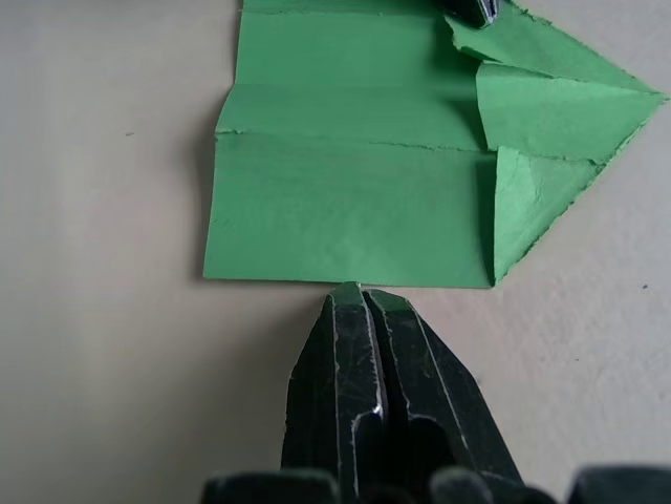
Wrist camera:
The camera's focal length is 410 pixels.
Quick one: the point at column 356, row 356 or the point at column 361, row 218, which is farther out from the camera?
The point at column 361, row 218.
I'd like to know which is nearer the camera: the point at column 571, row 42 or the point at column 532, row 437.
The point at column 532, row 437.
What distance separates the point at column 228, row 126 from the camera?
118 mm.
